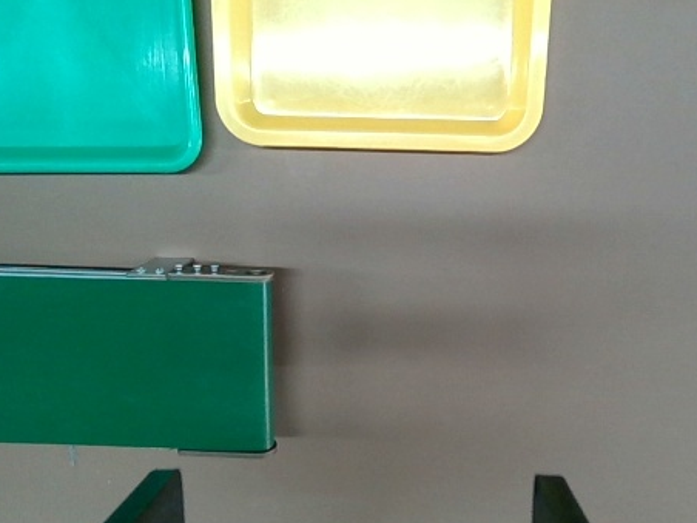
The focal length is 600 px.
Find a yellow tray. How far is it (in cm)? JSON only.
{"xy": [380, 22], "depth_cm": 48.9}
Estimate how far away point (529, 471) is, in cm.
58.4
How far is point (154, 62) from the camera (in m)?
0.497
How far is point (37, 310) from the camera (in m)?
0.478
